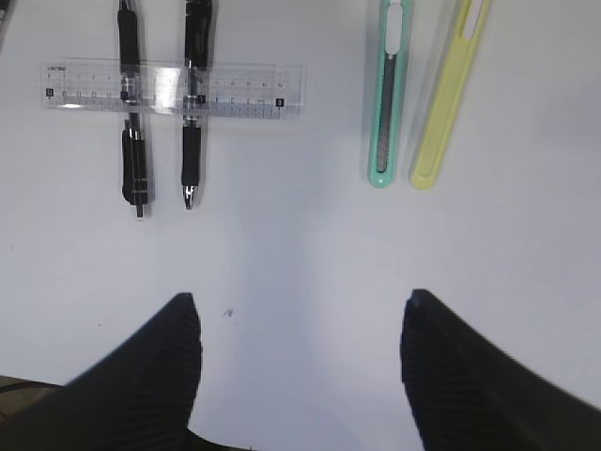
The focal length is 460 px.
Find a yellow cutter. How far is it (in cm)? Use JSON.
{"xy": [449, 94], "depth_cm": 28.0}
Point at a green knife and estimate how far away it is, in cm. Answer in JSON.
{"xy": [390, 94], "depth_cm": 28.3}
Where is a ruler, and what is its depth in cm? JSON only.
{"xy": [173, 92], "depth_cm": 29.9}
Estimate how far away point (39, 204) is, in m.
0.323
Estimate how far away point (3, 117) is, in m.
0.317
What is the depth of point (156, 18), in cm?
29.9
